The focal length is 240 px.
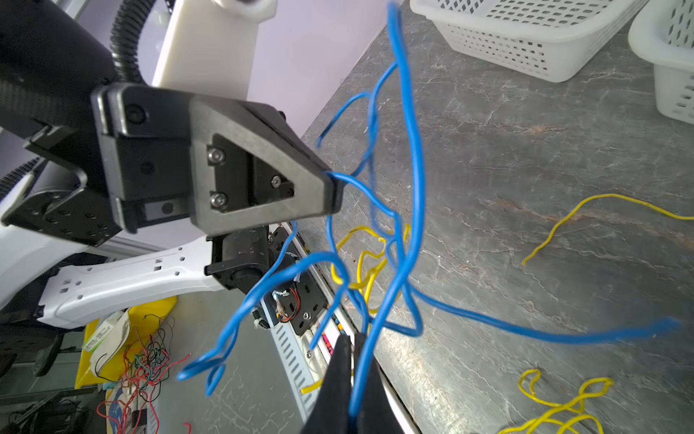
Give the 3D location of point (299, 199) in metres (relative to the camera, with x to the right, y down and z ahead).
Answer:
(-0.022, -0.004, 0.106)

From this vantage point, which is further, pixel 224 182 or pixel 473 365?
pixel 473 365

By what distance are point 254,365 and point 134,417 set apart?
33.7cm

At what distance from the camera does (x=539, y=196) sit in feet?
0.921

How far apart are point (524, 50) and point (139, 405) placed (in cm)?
94.6

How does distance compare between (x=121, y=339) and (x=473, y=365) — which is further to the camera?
(x=121, y=339)

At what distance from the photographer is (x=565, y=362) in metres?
0.224

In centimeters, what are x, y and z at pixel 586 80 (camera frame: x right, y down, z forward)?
(28.6, -14.6, 29.6)

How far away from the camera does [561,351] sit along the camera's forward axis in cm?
22.8

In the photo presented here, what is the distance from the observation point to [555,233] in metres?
0.261

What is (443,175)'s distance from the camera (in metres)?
0.355

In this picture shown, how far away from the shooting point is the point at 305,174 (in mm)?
103

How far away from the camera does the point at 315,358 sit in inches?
14.31

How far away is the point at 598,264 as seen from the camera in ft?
0.770

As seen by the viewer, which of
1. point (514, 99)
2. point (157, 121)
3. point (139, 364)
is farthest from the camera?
point (139, 364)

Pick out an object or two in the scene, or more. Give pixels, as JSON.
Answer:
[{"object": "blue cable", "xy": [416, 150]}]

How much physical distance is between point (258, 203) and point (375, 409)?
0.374ft

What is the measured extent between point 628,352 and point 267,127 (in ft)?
1.073
